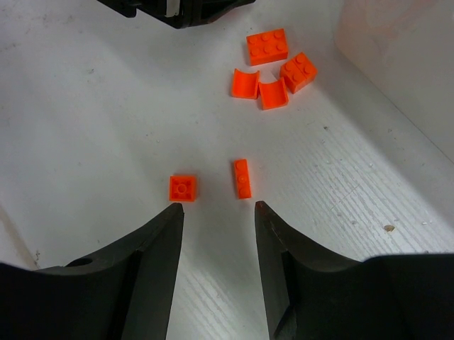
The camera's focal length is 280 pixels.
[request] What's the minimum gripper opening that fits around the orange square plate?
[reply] 1.7 centimeters
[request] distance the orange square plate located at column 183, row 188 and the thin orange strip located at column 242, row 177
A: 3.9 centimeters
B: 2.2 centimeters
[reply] A
